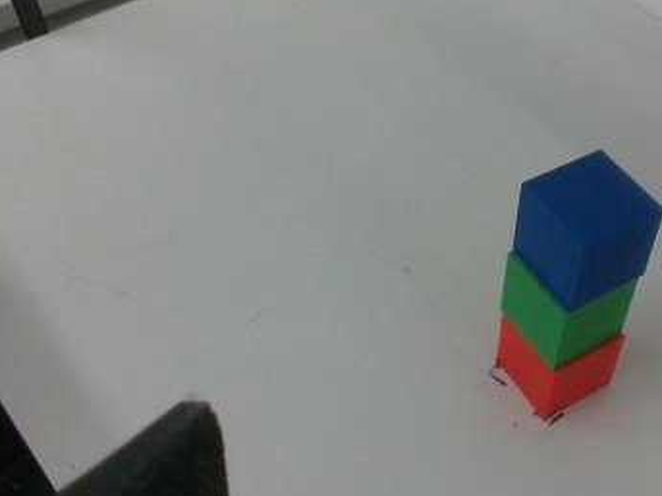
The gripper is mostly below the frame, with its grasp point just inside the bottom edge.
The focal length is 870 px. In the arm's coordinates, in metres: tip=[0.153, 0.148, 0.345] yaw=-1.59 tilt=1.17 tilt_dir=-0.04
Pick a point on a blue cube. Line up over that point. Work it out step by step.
Blue cube: pixel (589, 222)
Spot straight below the gripper: below the picture
Gap right in the picture ~ 0.069 m
Gap up in the picture ~ 0.232 m
Picture right, in the arm's axes = (cos(yaw), sin(yaw)) = (cos(-1.59), sin(-1.59)) = (-0.019, -1.000)
Picture up, in the arm's axes = (-sin(yaw), cos(yaw)) = (1.000, -0.019)
Move = gap right * picture right + gap up * picture up = 0.069 * (-0.019, -1.000) + 0.232 * (1.000, -0.019) = (0.231, -0.073) m
Target = tip + move = (0.153, 0.148) + (0.231, -0.073) = (0.384, 0.075) m
Distance to move = sqrt(0.231**2 + (-0.073)**2) = 0.242 m
Lined up before the move (within 0.02 m)? 0.242 >= 0.02, so no
